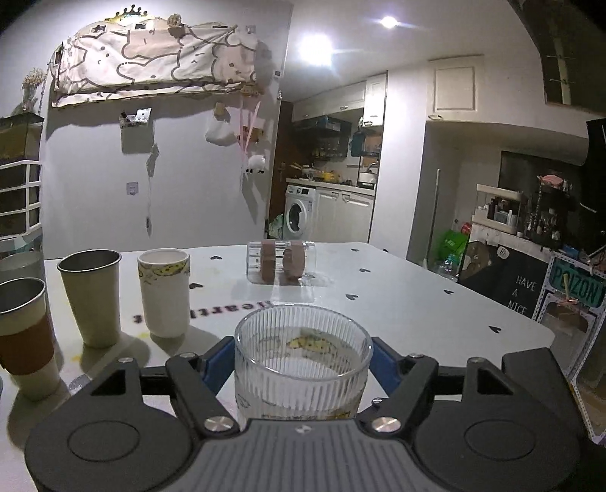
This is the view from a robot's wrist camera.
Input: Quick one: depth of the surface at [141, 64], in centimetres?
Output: about 77.1 cm
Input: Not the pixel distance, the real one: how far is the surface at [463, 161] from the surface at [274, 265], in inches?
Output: about 79.4 in
